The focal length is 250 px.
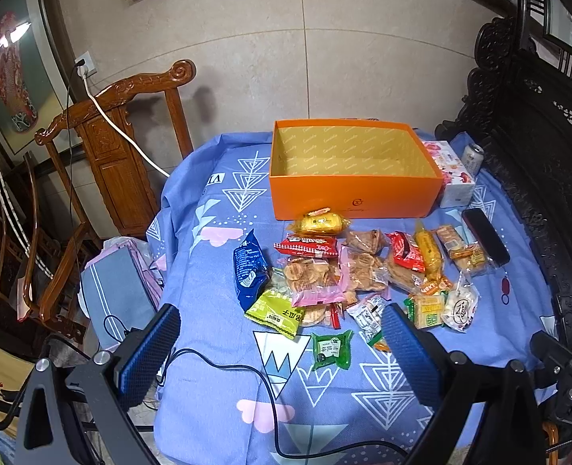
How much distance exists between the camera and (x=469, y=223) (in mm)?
457

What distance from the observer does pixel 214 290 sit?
41.7cm

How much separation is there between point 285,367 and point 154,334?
30.2 centimetres

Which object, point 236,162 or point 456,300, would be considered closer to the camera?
point 456,300

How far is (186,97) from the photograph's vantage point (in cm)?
59.7

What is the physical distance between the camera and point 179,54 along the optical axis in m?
0.49

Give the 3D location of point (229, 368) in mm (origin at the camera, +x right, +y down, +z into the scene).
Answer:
(-86, 209, 329)

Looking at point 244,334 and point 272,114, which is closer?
point 244,334

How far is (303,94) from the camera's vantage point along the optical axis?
1.976 feet

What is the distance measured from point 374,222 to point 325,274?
196mm

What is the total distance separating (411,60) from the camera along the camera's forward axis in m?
0.48

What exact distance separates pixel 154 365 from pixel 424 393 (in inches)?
4.06

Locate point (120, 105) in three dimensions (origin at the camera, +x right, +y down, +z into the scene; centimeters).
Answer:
(-43.3, -33.8, 47.2)

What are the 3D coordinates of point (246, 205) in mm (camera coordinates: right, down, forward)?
(-87, -61, 539)

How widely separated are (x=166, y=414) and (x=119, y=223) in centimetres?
68.6

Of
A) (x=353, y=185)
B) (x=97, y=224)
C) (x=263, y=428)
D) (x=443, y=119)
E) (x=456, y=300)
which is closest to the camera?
(x=263, y=428)

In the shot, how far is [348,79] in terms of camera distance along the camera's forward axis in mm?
557

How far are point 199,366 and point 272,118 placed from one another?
648 mm

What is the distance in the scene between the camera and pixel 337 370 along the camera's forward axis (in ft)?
1.04

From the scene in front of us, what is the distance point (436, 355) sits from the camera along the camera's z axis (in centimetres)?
6.7

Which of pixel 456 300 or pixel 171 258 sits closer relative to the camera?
pixel 456 300

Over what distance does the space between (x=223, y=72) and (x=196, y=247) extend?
1.538 ft

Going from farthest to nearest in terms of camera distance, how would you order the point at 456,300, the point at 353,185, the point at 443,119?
the point at 443,119, the point at 353,185, the point at 456,300
